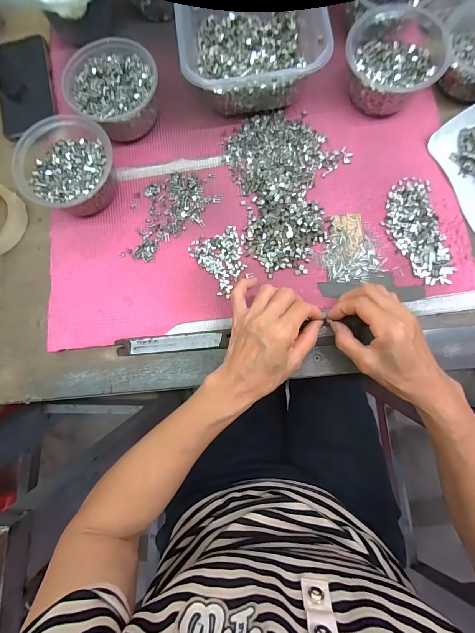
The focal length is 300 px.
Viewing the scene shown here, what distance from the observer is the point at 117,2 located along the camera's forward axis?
440mm

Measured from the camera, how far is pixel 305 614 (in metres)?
0.228

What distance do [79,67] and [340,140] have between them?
0.346m

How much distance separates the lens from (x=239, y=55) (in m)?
0.416

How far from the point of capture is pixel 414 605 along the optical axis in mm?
244

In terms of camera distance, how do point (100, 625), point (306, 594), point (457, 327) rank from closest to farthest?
point (100, 625)
point (306, 594)
point (457, 327)

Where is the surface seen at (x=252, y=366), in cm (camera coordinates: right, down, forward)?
(1.5, 4.9, 29.5)

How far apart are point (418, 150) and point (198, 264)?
12.55 inches

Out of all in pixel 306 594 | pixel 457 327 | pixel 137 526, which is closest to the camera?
pixel 306 594

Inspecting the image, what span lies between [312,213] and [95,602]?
1.381ft

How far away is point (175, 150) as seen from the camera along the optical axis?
0.415 meters

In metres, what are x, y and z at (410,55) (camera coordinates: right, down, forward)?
(0.218, -0.329, 0.383)

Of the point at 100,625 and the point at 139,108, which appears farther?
the point at 139,108

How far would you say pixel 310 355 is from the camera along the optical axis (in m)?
0.369

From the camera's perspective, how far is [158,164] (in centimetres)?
41.3

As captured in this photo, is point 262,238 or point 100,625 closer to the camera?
point 100,625

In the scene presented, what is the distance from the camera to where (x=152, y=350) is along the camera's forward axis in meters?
0.365

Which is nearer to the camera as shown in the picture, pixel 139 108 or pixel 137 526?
pixel 137 526

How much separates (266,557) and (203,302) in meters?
0.268

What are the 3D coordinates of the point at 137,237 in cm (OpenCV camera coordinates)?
(-13.0, -10.2, 39.3)

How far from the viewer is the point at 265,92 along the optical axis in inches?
14.69

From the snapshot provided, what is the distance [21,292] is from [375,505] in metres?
0.602

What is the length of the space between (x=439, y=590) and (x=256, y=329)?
863mm
